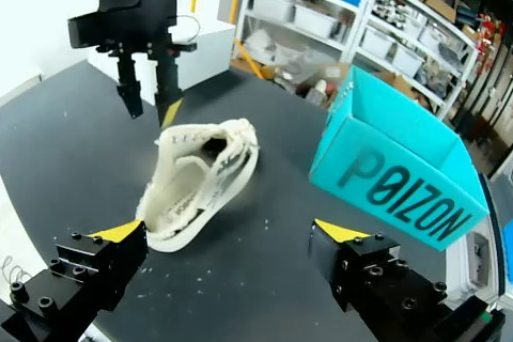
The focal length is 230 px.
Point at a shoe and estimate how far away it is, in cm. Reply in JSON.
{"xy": [198, 156], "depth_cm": 33.5}
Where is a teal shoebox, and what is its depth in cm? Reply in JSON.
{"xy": [390, 159], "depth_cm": 28.7}
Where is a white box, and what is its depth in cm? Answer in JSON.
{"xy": [276, 6], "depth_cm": 190.5}
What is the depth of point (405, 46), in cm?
145.0
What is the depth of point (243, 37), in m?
2.514
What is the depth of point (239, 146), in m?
0.325
